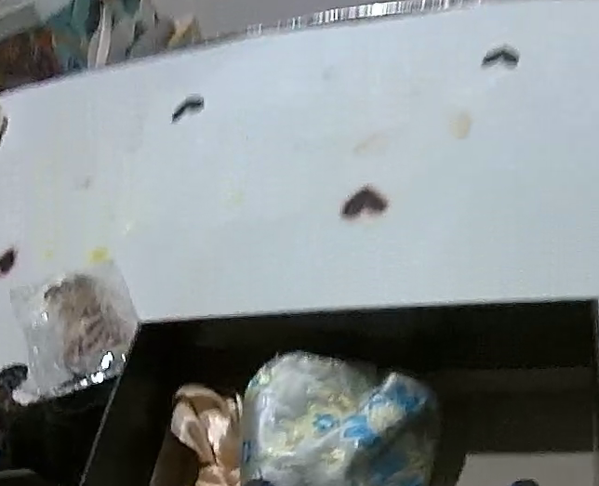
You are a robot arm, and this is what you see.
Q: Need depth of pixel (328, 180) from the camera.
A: 447 mm
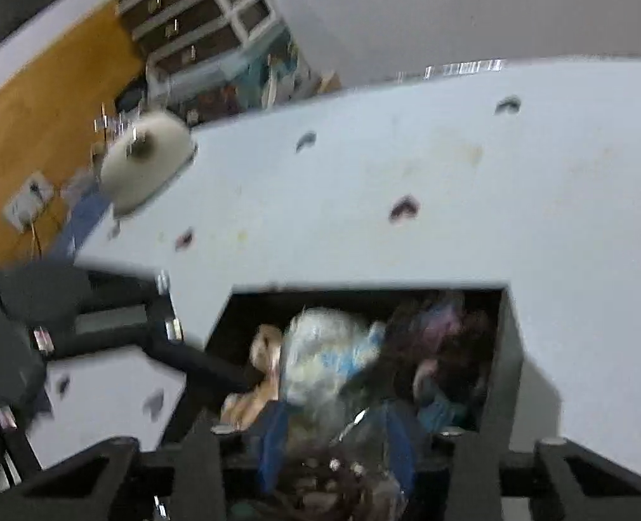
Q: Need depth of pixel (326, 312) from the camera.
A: 311 mm
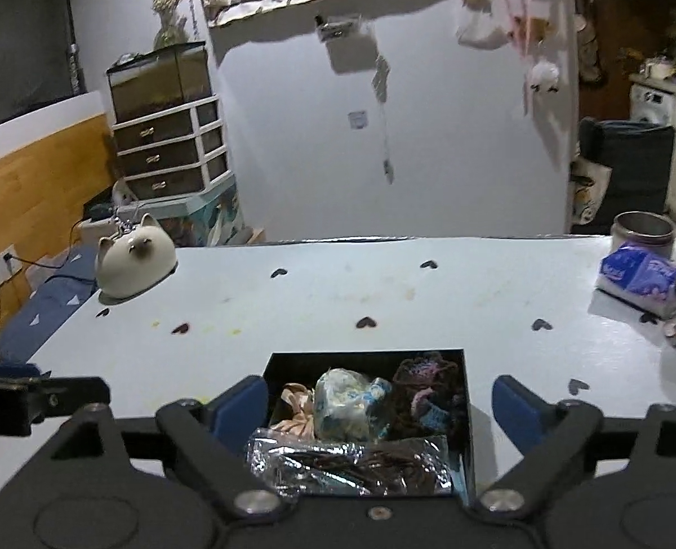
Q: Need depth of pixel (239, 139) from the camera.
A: 1392 mm
